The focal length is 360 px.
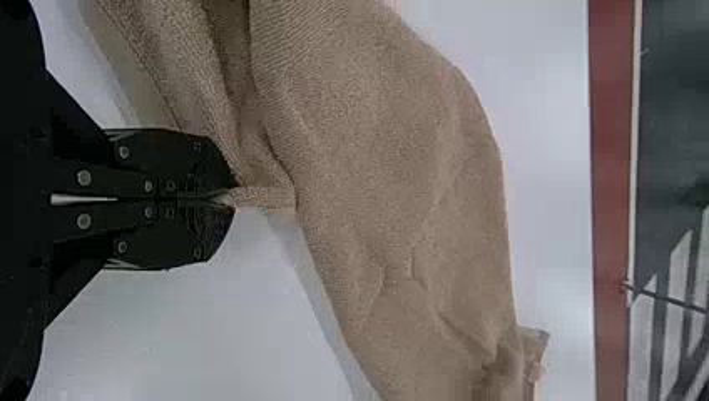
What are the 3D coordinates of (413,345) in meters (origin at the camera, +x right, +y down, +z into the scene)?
(0.055, 0.136, 0.336)

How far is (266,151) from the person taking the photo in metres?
0.230

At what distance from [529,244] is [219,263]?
0.367 metres

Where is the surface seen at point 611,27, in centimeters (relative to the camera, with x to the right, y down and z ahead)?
(153.2, -102.7, 214.1)

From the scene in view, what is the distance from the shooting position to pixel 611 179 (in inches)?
98.49

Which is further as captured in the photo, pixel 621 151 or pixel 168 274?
pixel 621 151

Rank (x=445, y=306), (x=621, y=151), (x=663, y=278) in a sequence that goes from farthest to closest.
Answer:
(x=663, y=278) → (x=621, y=151) → (x=445, y=306)

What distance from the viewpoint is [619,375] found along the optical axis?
336.3 centimetres

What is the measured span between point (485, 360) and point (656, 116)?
11.087 feet

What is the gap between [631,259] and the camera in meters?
3.014

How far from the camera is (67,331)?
197 mm

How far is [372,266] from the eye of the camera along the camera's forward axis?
29.3 cm

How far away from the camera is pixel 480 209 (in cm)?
35.4

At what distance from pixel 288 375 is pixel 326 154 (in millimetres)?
176

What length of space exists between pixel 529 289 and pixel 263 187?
1.269 feet

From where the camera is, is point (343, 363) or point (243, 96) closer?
point (243, 96)

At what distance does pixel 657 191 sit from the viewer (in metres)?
3.122

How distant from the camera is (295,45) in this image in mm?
215

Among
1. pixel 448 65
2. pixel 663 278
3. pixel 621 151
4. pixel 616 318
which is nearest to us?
pixel 448 65

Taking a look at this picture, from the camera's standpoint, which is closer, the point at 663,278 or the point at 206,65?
the point at 206,65

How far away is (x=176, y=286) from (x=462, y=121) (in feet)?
0.850

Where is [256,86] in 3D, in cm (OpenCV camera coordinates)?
(-5.9, -6.8, 21.7)
